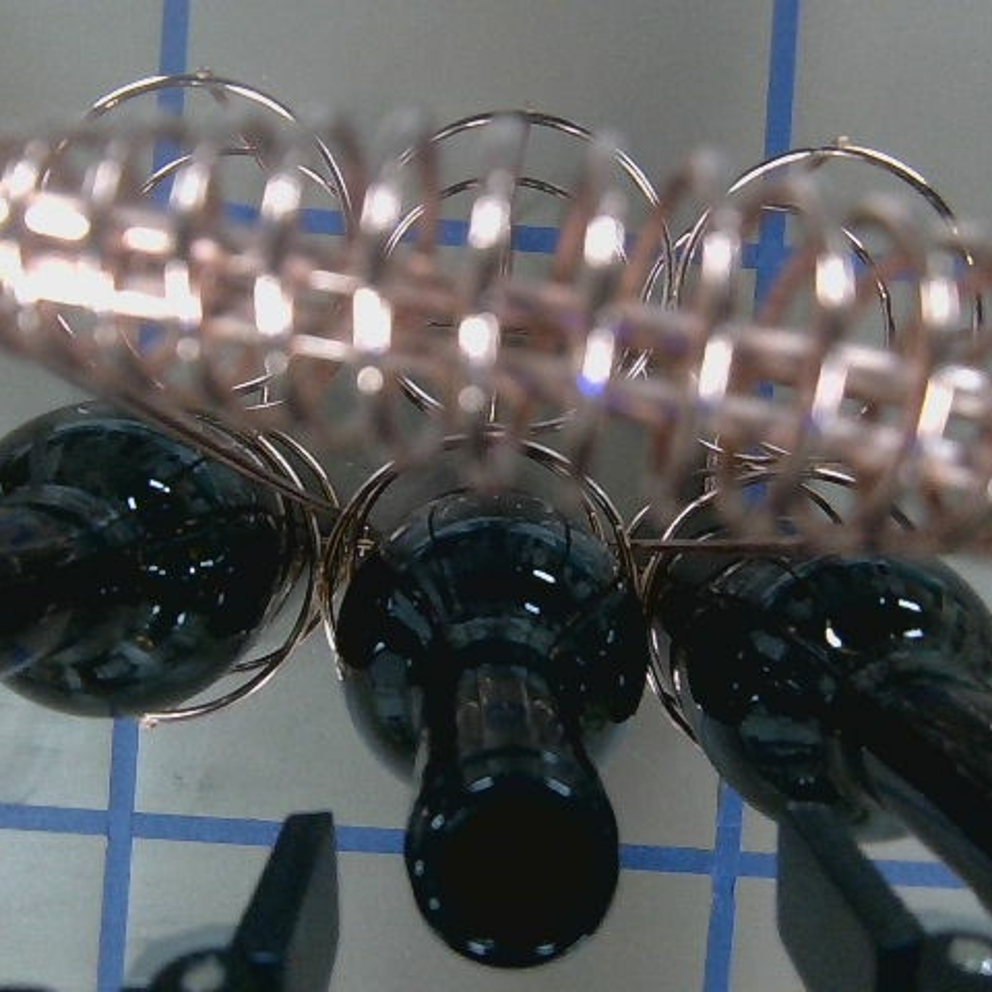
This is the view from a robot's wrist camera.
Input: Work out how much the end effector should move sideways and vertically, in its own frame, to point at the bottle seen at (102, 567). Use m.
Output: left: 0.079m, up: 0.046m
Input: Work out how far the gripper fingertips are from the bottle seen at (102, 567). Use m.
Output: 0.092m
